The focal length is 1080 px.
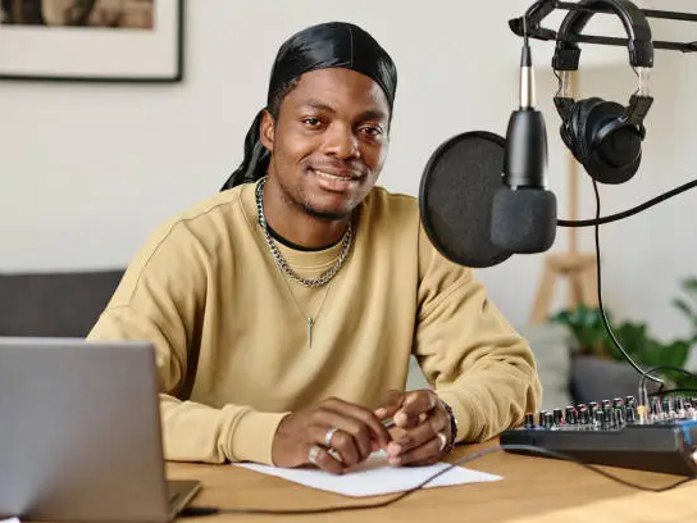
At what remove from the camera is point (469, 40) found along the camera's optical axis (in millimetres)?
3275

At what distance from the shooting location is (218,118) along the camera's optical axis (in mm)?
3008

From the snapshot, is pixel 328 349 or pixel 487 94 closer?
pixel 328 349

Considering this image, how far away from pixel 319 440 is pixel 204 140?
5.93 feet

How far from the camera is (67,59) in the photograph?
288cm

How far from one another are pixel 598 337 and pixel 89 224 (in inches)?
59.5

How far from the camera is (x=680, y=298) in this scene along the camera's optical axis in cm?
375

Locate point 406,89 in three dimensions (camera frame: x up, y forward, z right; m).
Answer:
(0.51, 3.20, 0.17)

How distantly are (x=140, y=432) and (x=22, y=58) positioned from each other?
6.83 feet

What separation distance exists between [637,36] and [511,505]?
1.73ft

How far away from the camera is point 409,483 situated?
4.16 feet

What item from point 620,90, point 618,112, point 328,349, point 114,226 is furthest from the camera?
point 620,90

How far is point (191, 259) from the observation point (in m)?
1.71

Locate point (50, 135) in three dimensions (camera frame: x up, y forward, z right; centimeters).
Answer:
(34, 287, -79)

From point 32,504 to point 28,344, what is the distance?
0.18 metres

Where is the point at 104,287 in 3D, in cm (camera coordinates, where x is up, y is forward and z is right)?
(-6, 262, -59)

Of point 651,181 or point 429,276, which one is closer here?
point 429,276

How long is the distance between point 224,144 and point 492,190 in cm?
186

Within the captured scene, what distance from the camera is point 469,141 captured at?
4.19ft

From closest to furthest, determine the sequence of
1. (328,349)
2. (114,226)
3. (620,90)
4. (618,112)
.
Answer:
1. (618,112)
2. (328,349)
3. (114,226)
4. (620,90)

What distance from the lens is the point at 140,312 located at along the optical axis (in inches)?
63.6

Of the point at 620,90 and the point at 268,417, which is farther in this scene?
the point at 620,90

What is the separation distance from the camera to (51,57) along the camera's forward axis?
2.87 m
